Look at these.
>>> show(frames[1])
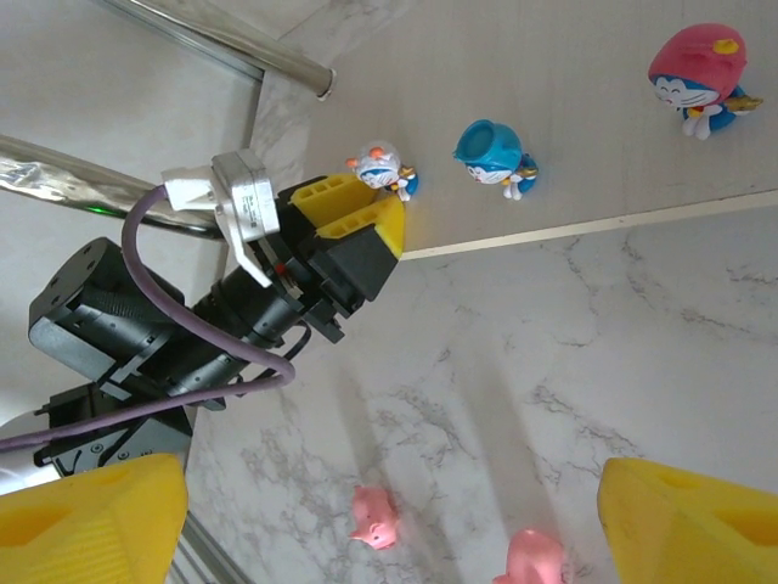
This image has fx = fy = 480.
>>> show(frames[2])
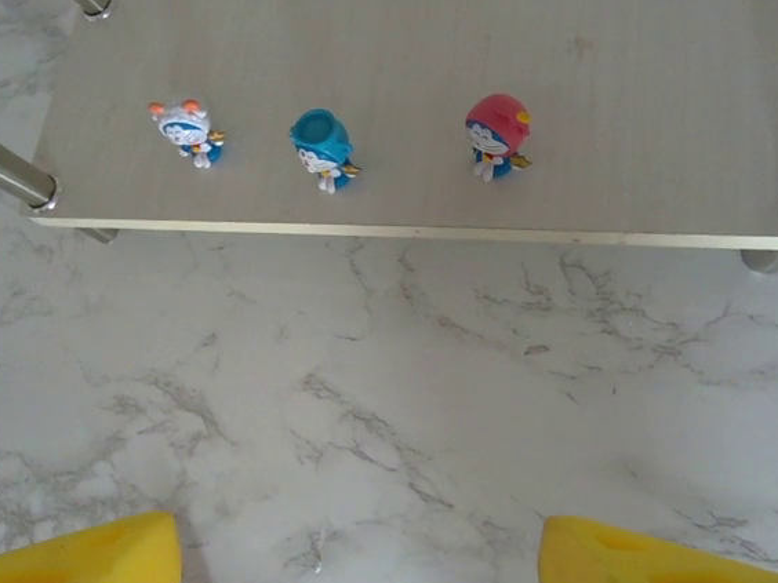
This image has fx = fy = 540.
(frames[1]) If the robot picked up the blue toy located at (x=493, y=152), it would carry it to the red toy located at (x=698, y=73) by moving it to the right in the frame.
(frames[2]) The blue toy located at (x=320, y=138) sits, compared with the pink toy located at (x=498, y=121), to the left in the photo.
